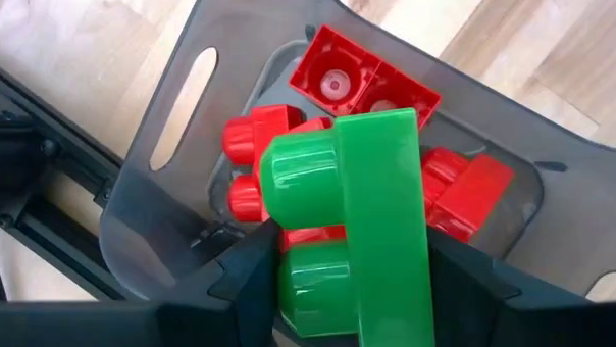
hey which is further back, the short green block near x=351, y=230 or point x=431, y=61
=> Probably point x=431, y=61.
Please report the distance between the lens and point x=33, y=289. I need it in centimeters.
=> Its depth is about 23.5 centimeters.
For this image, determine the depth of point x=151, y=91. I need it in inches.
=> Roughly 8.1 inches.
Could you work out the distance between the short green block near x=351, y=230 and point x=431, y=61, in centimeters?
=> Approximately 14.6 centimeters.
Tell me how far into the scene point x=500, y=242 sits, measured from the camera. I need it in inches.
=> Looks like 7.7 inches.
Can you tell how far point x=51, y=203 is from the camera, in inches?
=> Looks like 8.8 inches.
